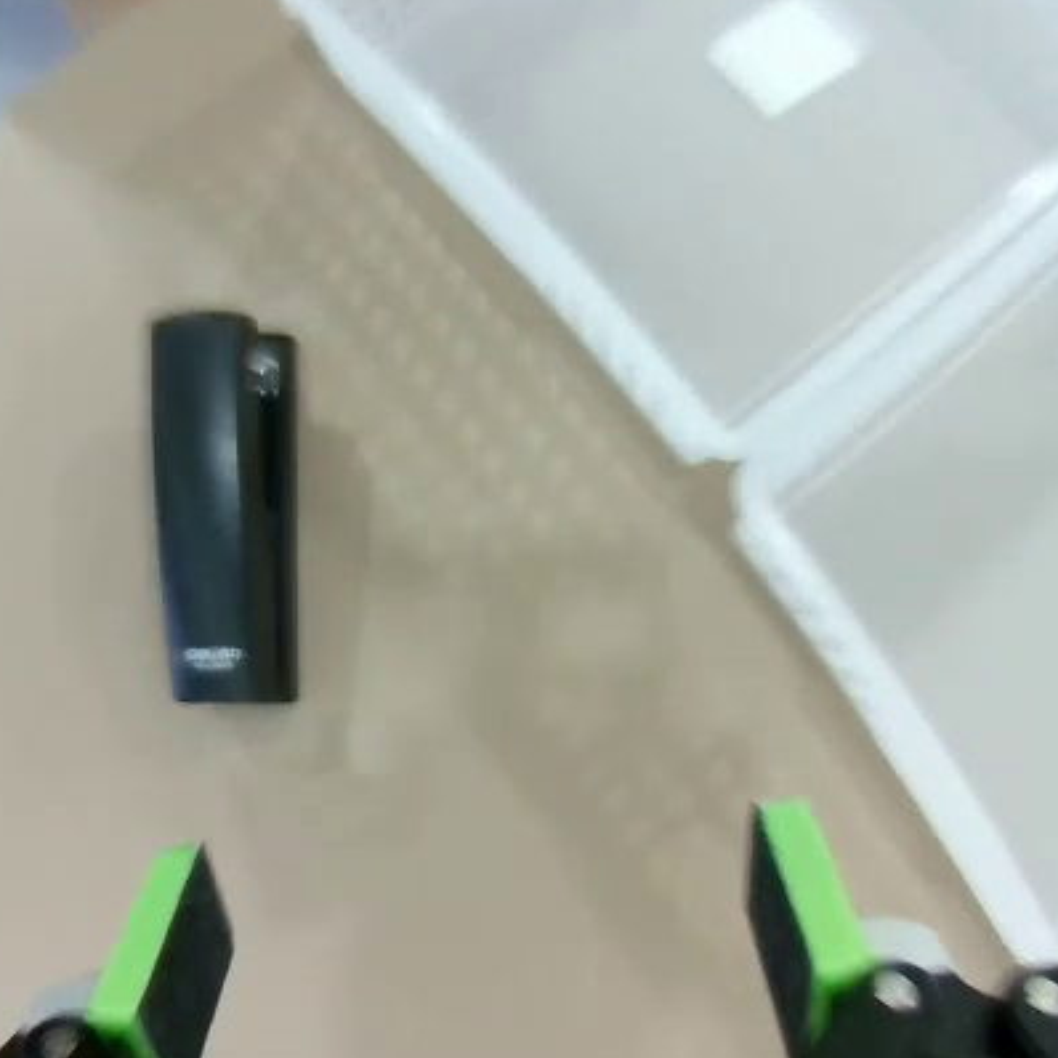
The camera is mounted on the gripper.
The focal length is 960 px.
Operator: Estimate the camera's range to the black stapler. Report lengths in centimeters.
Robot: 26.0 cm
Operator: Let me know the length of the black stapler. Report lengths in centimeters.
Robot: 11.0 cm
